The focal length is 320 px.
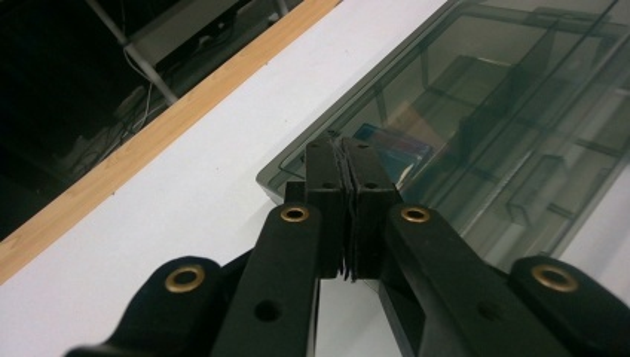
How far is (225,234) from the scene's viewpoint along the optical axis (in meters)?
0.231

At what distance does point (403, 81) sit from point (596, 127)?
117 millimetres

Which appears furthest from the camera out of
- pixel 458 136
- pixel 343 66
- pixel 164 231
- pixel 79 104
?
pixel 79 104

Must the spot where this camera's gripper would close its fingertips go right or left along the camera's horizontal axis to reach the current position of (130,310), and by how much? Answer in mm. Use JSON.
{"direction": "left", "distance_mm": 42}

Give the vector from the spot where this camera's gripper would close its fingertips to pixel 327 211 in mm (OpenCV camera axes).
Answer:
(-7, 2, -26)

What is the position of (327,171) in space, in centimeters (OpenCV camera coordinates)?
(0.4, -0.2, 9.4)

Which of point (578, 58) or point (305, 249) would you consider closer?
point (305, 249)

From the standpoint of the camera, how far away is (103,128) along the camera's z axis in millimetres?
1786

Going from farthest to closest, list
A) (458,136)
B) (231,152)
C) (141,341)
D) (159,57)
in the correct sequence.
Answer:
(159,57) → (231,152) → (458,136) → (141,341)

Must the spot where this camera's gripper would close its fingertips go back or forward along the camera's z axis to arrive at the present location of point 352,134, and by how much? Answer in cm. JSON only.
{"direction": "forward", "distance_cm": 10.3}

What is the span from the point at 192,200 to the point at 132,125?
67.15 inches

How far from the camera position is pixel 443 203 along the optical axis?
0.626ft

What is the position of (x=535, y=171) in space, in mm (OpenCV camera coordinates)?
(129, -3, 185)

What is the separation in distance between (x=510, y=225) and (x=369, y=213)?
126 millimetres

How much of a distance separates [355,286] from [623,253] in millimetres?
127

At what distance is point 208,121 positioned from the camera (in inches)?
12.55

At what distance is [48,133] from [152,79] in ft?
2.208

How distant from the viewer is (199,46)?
198.2 centimetres

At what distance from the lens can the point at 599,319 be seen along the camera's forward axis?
5.2 cm

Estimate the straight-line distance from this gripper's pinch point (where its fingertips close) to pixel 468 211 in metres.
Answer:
0.106

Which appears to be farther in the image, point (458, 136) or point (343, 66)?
point (343, 66)

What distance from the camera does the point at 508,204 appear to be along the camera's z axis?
0.179 meters

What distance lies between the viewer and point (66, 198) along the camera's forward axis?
355 mm

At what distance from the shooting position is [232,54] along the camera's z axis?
5.911 feet

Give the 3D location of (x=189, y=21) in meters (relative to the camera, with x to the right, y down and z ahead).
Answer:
(-0.587, -0.739, 1.514)

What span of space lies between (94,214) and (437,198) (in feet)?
0.957
